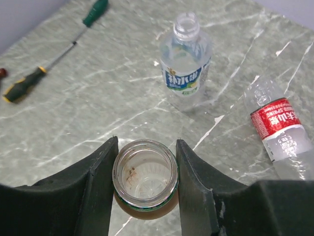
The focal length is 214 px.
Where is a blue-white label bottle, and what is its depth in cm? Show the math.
Position in the image: (184, 63)
Opposite edges: (160, 61), (209, 61)
Size in pixels = 209 − 160 = 49 px
Real size ≈ 6.7 cm
Depth = focal length × real size / size in pixels = 214 × 6.7 / 49 = 29.3 cm
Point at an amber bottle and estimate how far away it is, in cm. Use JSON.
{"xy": [145, 177], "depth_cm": 12.9}
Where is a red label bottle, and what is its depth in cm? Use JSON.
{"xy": [284, 130], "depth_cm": 31.9}
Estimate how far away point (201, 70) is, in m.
0.296
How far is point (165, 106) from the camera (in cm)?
42.2
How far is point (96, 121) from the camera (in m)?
0.428
